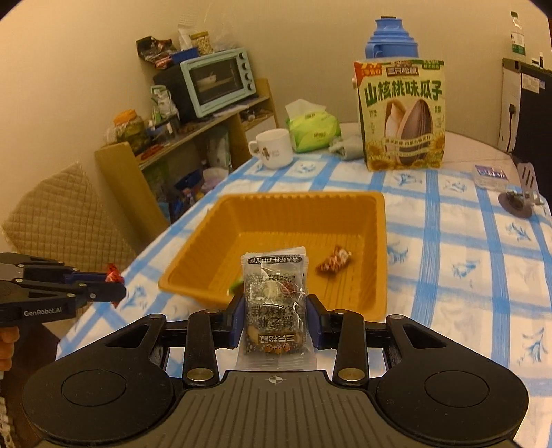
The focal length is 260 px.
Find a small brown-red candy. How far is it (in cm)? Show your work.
Location: (333, 261)
Endpoints: (325, 273), (346, 249)
Span in pixels = √((346 − 325)² + (273 − 249)²) = 32 px
Real span ≈ 4.4 cm
Depth = focal length × real span / span in pixels = 260 × 4.4 / 32 = 35.8 cm
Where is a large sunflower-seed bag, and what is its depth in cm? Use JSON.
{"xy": [402, 116], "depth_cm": 43.8}
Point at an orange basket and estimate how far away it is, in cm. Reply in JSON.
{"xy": [379, 241], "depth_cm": 28.8}
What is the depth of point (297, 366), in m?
0.123
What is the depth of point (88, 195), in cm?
82.5
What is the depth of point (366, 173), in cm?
53.5
